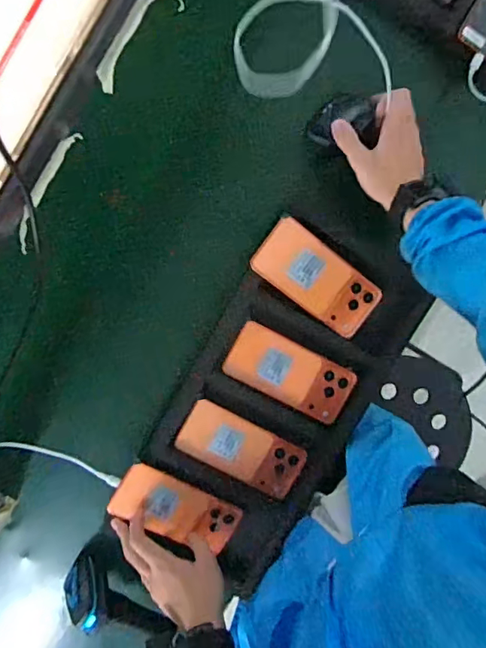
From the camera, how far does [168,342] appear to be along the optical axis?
2.169ft

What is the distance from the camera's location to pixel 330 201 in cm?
65.0

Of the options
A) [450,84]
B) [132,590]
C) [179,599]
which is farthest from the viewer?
[132,590]

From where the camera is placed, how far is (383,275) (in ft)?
2.125

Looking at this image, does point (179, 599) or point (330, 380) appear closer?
point (179, 599)

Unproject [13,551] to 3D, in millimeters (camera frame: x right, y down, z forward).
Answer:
(-335, 333, 754)

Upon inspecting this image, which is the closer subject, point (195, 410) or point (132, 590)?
point (195, 410)

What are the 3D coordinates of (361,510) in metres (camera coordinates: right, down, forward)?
(0.135, 0.213, 0.588)

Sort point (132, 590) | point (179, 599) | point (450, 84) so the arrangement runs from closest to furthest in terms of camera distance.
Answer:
point (179, 599) → point (450, 84) → point (132, 590)

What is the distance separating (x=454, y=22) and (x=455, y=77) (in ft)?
0.205

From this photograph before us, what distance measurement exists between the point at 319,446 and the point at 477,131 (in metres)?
0.452

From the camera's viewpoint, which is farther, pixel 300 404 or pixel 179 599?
pixel 300 404

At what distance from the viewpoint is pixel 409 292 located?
641mm

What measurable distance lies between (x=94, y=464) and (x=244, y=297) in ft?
0.918

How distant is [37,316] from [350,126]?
1.393ft

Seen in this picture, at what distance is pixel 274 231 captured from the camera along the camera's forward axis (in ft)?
2.019

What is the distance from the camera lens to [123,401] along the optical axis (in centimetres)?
65.2

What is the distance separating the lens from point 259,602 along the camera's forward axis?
1.909 ft

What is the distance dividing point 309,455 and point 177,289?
0.275 meters

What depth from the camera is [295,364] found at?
0.658m

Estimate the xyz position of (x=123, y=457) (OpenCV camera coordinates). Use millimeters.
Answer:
(-151, 168, 647)

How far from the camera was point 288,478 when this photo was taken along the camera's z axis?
0.673 metres

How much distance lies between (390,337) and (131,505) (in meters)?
0.389
